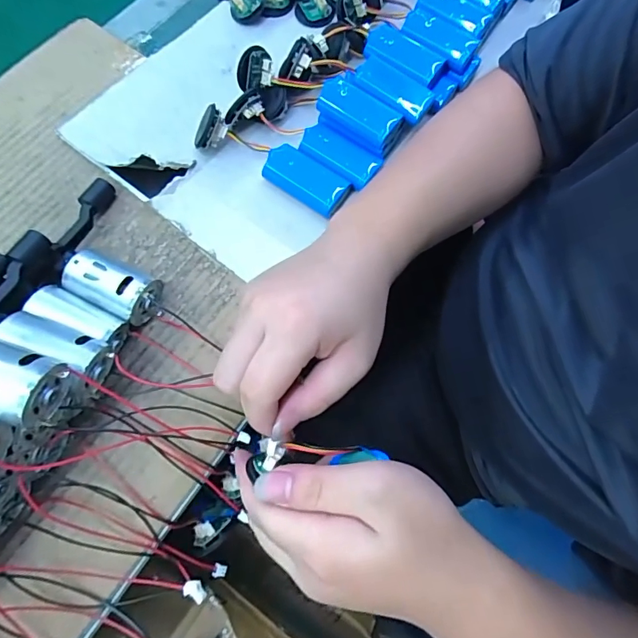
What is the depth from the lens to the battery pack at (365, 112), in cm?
36.9
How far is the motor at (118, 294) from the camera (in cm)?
31.6
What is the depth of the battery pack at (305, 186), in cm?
35.7
